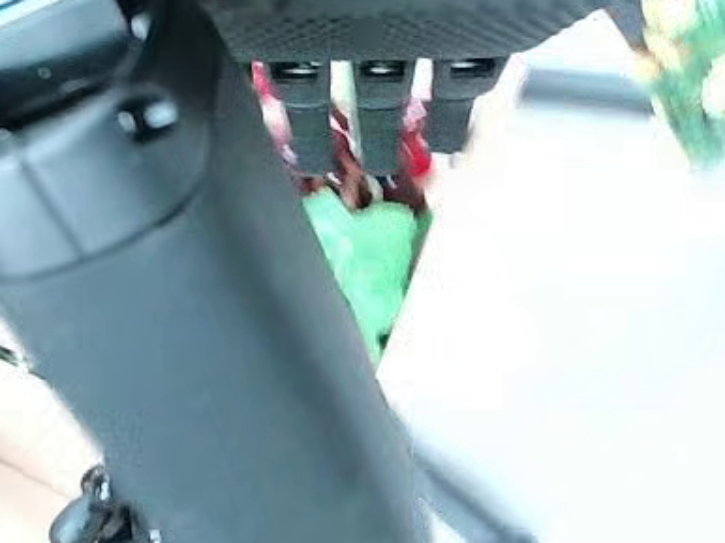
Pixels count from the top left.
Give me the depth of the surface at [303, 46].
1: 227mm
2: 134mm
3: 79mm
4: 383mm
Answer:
3: 79mm
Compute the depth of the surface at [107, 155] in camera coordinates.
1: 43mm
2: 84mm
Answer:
1: 43mm
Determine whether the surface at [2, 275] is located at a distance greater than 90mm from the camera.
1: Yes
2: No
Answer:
2: No
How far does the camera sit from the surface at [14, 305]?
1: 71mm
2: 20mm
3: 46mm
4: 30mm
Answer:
3: 46mm
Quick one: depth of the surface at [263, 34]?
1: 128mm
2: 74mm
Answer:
2: 74mm
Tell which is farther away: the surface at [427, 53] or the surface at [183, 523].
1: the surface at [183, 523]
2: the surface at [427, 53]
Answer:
2: the surface at [427, 53]
